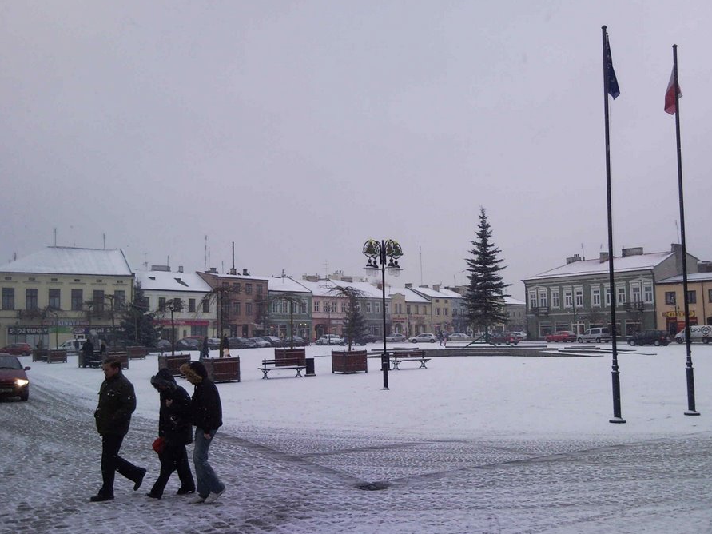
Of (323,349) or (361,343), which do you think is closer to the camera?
(323,349)

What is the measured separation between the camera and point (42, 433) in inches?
524

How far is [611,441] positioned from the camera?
1137 centimetres

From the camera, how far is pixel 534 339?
77.2 metres

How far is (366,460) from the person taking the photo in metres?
9.96

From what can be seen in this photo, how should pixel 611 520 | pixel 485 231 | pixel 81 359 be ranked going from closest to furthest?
pixel 611 520
pixel 81 359
pixel 485 231

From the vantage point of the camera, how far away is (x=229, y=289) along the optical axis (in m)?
34.0

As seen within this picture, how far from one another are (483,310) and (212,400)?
50609 millimetres

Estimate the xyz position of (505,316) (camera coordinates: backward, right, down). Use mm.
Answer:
(-57884, 13070, 4305)

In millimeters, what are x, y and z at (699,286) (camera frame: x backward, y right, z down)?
(-64472, 33654, 1926)

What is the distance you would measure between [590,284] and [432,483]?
7005 cm

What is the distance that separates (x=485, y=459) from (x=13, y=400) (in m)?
16.2

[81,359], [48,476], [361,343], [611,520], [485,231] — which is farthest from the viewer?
[361,343]

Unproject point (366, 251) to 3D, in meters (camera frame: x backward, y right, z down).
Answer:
(-23.29, 0.37, -0.54)

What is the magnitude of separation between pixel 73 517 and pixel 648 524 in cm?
578

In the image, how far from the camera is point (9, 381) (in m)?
19.6

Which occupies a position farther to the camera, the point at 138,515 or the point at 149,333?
the point at 149,333

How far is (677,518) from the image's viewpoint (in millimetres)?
6511

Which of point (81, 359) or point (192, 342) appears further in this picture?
point (192, 342)

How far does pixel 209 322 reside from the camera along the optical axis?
78.4m

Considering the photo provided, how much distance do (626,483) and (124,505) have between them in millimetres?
5961

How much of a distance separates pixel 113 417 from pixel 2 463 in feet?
12.5

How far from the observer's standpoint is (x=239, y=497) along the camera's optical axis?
778 cm
